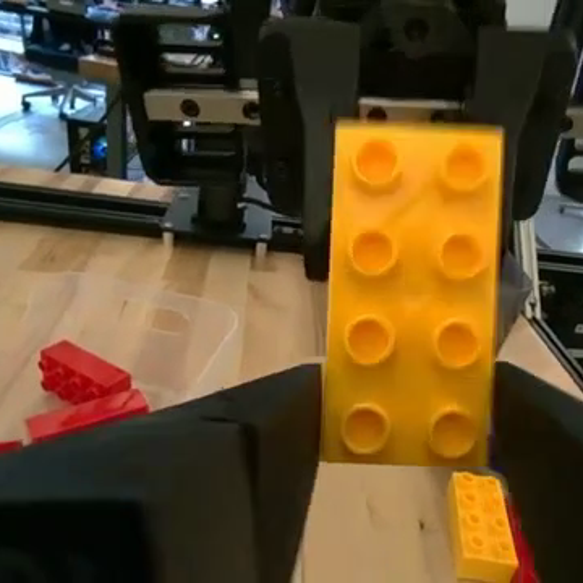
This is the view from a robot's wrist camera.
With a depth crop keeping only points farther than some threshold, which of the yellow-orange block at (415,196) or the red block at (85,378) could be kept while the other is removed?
the red block
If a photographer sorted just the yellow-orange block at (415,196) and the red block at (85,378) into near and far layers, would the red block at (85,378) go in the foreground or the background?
the background
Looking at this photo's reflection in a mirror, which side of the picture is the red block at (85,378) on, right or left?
right
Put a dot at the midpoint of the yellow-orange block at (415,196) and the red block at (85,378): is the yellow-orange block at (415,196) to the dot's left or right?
right
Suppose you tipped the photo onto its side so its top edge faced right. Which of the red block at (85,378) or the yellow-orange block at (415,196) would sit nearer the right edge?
the yellow-orange block
